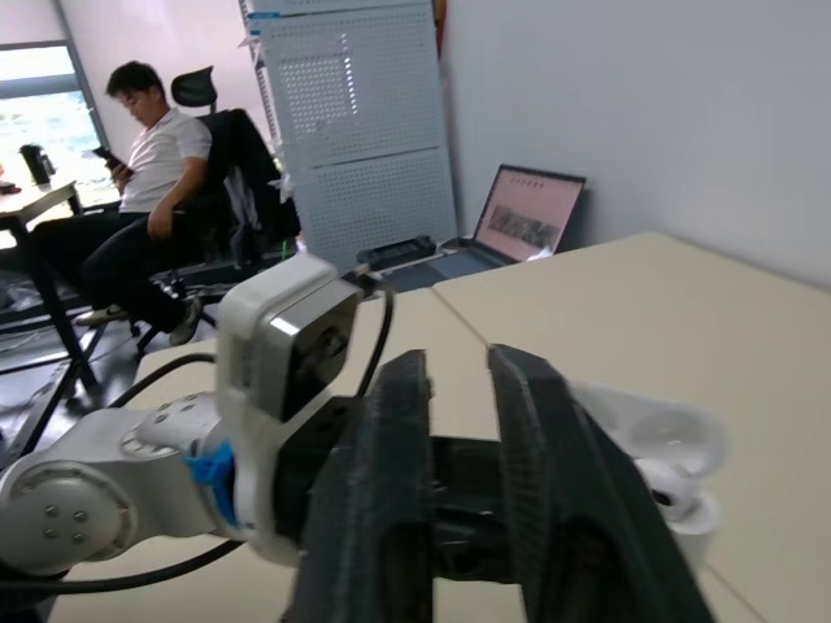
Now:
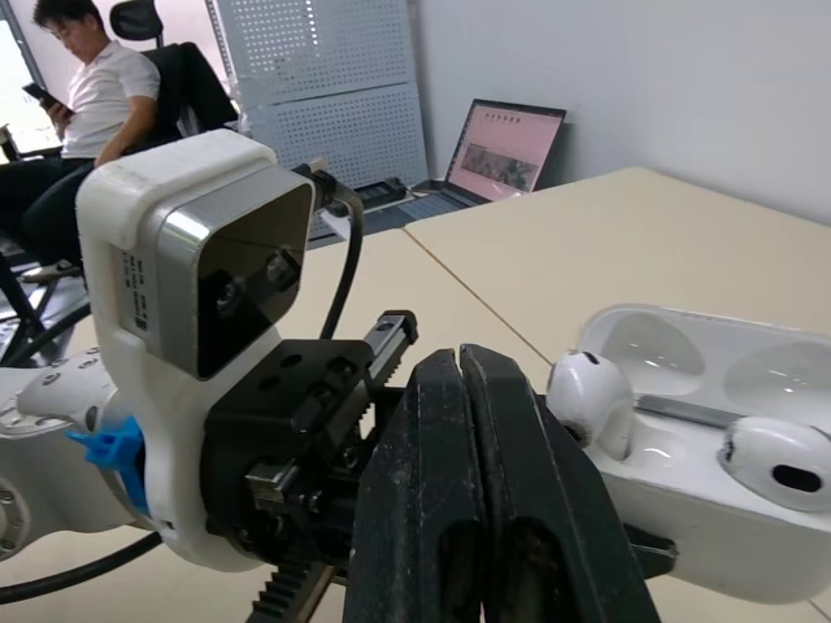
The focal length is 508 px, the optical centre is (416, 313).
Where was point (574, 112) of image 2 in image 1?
[594, 179]
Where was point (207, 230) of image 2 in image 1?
[297, 328]
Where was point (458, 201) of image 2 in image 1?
[485, 259]
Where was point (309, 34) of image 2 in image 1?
[350, 105]
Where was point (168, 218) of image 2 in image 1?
[273, 320]
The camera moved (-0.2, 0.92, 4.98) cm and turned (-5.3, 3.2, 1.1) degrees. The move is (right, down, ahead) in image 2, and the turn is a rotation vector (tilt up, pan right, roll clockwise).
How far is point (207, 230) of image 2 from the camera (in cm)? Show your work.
Same point in image 1: (297, 328)
Lens distortion: small
Corrected for the turn = (297, 328) rotated by (5.3, -3.2, -1.1) degrees = (266, 283)
Shift in x = 266 - 207 = 59 px
Pixels from centre = 266 - 416 = -150 px
Depth = (focal length * move right - pixels from centre * move ahead) / shift = (508 * (-0.2) - (-150) * 4.98) / 59 = (-101.6 - (-747)) / 59 = 645.4 / 59 = 10.9 cm
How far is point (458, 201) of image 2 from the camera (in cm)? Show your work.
Same point in image 1: (485, 259)
Lens distortion: small
Corrected for the turn = (485, 259) rotated by (5.3, -3.2, -1.1) degrees = (456, 210)
Shift in y = 210 - 201 = 9 px, too small to triangulate
Depth by eye: about 101.6 cm
